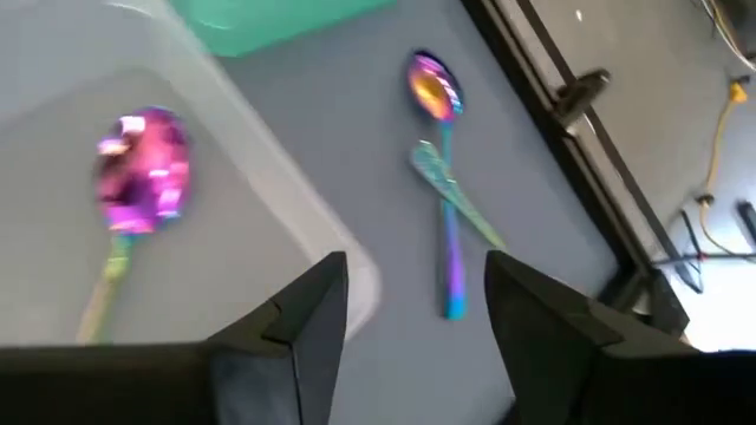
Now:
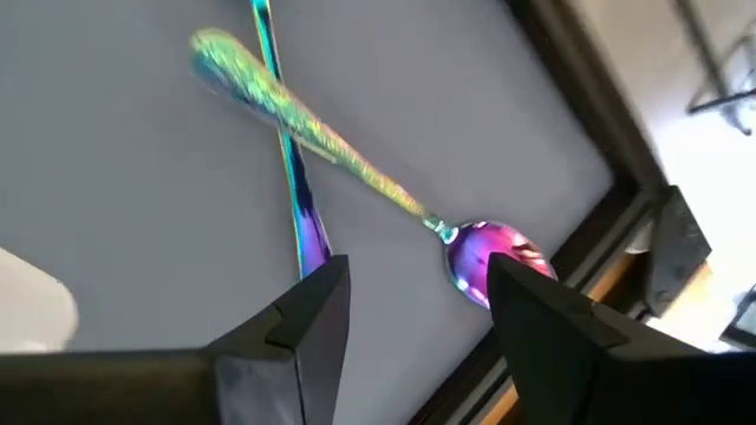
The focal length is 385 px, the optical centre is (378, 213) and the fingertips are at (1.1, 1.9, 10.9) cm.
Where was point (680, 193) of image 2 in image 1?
[662, 275]
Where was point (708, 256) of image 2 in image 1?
[686, 327]
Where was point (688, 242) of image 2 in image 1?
[672, 311]
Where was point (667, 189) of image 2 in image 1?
[654, 271]
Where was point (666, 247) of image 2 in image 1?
[660, 313]
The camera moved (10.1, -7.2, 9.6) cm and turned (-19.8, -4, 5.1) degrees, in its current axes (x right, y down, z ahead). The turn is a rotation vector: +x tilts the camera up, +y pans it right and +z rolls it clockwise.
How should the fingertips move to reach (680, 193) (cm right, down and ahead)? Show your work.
In image 1: (662, 275)
Lens distortion: small
With the camera's turn undone = (662, 275) rotated by (19.8, 4, -5.1) degrees = (710, 111)
Parallax in y = 111 - 193 = -82 px
Pixels from centre = 111 - 213 = -102 px
Depth = (focal length * move down - pixels from centre * move ahead) / parallax = (385 * (-7.2) - (-102) * 9.6) / (-82) = (-2772 - (-979.2)) / (-82) = -1792.8 / (-82) = 21.9 cm
Right of the camera ~ 17.5 cm
Down from the camera ~ -1.2 cm
From the fingertips = (right, down, depth) - fingertips = (17.5, -1.2, 21.9) - (1.1, 1.9, 10.9) = (16.4, -3.1, 11.0) cm
Between the fingers? no
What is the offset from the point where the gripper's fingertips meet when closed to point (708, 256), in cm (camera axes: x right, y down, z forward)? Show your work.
In image 1: (686, 327)
Lens distortion: small
With the camera's turn undone = (686, 327) rotated by (19.8, 4, -5.1) degrees = (726, 164)
Parallax in y = 164 - 256 = -92 px
Pixels from centre = 164 - 213 = -49 px
Depth = (focal length * move down - pixels from centre * move ahead) / parallax = (385 * (-7.2) - (-49) * 9.6) / (-92) = (-2772 - (-470.4)) / (-92) = -2301.6 / (-92) = 25.0 cm
Right of the camera ~ 21.7 cm
Down from the camera ~ 2.8 cm
From the fingertips = (right, down, depth) - fingertips = (21.7, 2.8, 25.0) - (1.1, 1.9, 10.9) = (20.6, 0.9, 14.1) cm
Between the fingers? no
